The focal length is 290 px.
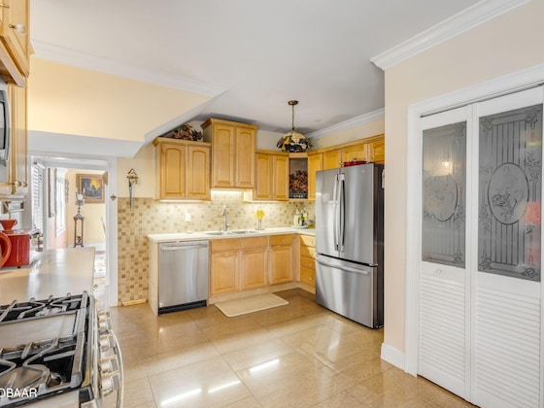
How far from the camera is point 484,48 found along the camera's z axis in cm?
189

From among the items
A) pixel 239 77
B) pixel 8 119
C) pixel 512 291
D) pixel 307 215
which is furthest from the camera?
pixel 307 215

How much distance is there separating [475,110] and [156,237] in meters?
3.58

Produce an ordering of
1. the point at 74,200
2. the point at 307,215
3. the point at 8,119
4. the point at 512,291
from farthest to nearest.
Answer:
the point at 74,200 → the point at 307,215 → the point at 512,291 → the point at 8,119

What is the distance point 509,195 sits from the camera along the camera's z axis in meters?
1.80

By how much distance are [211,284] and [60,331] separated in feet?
9.59

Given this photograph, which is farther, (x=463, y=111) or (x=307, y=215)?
(x=307, y=215)

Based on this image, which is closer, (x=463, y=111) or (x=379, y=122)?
(x=463, y=111)

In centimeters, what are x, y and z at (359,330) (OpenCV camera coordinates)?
(96, 139, 313)

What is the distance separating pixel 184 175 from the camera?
12.9ft

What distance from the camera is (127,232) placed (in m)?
3.82

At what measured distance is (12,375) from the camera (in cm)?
74

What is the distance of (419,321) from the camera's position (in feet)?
7.43

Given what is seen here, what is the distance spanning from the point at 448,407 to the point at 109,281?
382 centimetres

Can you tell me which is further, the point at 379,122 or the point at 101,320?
the point at 379,122

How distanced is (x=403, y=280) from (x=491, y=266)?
0.64m

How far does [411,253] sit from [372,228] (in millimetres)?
849

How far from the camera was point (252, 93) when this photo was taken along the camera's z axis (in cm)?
332

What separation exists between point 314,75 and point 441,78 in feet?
3.89

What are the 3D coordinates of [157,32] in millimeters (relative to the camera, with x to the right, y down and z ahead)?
(-858, -1285, 2129)

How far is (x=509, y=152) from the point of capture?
1803 mm

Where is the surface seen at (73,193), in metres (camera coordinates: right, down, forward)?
(-4.50, -0.23, 6.40)

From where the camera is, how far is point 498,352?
182 centimetres
